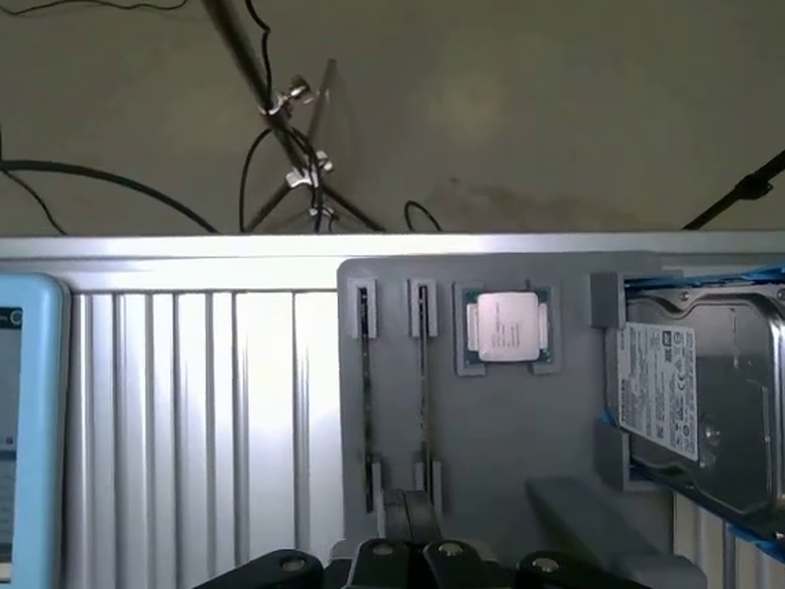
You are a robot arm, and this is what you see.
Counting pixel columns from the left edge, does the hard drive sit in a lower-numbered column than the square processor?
no
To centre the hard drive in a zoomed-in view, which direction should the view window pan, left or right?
right
